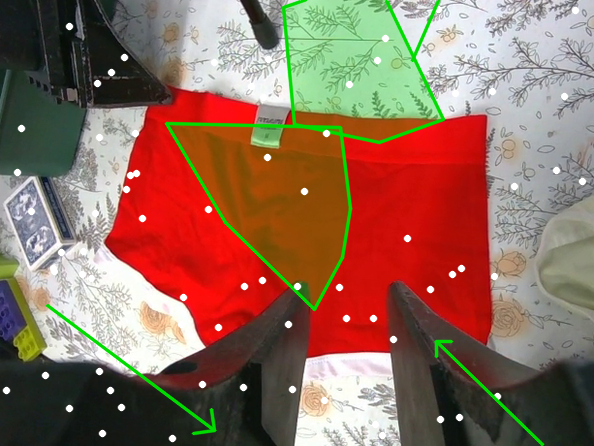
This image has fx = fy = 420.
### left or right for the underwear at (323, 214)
left

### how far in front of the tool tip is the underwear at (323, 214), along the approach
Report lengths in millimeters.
153 mm

